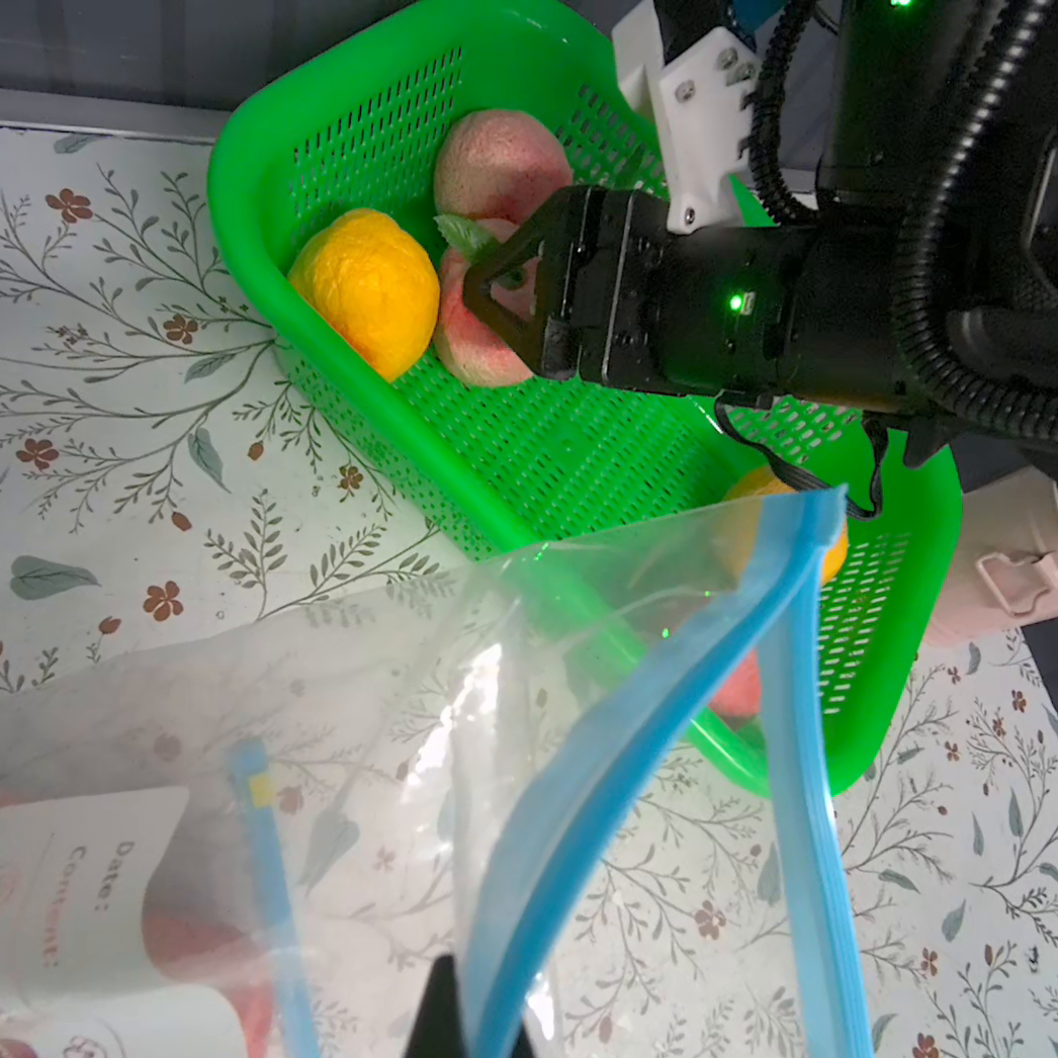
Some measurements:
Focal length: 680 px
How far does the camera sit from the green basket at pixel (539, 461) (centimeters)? ~39 cm
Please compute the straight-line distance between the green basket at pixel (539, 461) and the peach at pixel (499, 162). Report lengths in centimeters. ~14 cm
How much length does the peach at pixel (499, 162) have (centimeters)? ~7 cm
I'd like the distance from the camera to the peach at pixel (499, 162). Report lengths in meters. ~0.34 m
